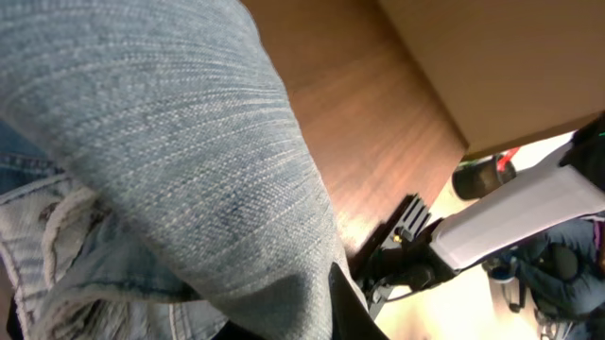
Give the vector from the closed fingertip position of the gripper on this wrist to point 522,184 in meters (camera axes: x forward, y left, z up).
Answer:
(0.223, -0.230, 0.019)

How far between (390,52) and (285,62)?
1.158 feet

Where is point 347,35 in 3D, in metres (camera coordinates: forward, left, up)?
(0.722, -0.104, 0.320)

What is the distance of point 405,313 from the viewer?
176.5 cm

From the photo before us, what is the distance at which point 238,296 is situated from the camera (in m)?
0.074

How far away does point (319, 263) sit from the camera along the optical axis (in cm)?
8.0

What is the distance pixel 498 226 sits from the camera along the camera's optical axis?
0.351 metres

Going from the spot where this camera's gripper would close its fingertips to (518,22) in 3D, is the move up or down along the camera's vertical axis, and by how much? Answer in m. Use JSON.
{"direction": "up", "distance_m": 0.367}

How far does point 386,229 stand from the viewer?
23.81 inches

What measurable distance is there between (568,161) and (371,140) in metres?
0.400

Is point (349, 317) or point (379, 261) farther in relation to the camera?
point (379, 261)

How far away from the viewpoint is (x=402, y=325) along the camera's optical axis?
172.7 cm

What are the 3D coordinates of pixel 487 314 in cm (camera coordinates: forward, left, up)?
(219.5, -132.9, -103.4)

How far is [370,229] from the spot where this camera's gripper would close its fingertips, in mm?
509

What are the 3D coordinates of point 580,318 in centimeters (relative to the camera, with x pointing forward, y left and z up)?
(229.5, -209.2, -111.5)

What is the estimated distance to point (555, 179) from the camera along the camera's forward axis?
28.4cm

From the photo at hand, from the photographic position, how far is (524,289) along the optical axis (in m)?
2.439

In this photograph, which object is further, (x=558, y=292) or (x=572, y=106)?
(x=558, y=292)

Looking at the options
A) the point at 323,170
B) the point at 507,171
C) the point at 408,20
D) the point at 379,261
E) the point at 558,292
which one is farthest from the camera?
the point at 558,292

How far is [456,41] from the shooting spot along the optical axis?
30.71 inches

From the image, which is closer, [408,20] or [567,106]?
[567,106]

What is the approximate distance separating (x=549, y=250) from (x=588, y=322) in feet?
2.671

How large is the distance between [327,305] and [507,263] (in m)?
2.798

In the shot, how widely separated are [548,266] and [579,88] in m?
2.111

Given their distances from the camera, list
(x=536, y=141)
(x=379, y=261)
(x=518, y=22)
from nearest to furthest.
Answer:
(x=379, y=261)
(x=518, y=22)
(x=536, y=141)

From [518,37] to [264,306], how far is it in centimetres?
86.6

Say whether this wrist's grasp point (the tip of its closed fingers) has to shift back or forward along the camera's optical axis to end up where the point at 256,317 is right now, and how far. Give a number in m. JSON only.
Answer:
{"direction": "back", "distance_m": 0.033}
